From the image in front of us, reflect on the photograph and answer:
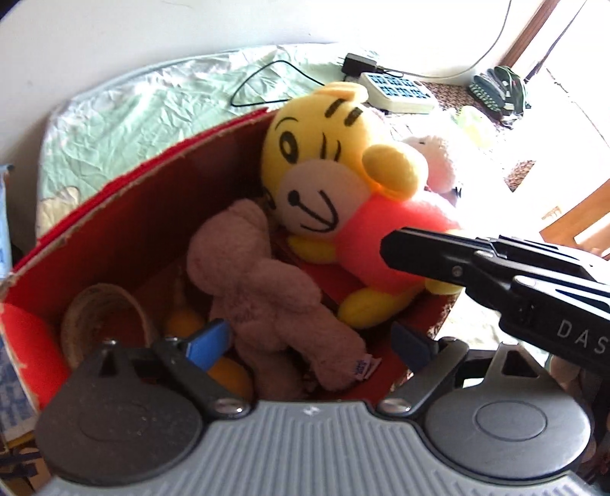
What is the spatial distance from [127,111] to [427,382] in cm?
47.3

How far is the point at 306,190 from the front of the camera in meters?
0.186

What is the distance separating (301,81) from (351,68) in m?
0.127

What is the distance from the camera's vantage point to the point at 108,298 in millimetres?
184

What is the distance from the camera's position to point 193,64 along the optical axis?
39.2cm

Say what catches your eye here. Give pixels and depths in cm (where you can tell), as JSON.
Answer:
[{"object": "fuzzy brown plush", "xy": [263, 298], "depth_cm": 18.5}, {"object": "woven straw-coloured ring", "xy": [103, 321]}, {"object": "yellow tiger plush", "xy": [336, 183], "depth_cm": 17.5}, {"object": "red cardboard box", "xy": [160, 198], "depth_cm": 17.2}]

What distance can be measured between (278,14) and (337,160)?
505 millimetres

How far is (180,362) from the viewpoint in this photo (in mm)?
77

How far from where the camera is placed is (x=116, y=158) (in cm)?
28.5

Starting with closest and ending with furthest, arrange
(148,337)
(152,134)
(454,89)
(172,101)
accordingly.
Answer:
(148,337)
(152,134)
(172,101)
(454,89)

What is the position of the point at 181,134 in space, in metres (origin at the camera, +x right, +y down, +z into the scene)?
(-0.178, -0.160, 0.327)

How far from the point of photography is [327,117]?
163 mm

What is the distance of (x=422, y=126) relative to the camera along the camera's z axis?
1.609ft

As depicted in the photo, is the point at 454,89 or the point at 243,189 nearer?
the point at 243,189

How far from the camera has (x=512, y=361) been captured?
0.076 m

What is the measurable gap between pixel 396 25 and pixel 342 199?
75.9 centimetres

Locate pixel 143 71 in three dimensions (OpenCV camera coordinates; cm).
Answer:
(-29.7, -31.9, 35.3)

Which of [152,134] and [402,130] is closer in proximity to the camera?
[152,134]
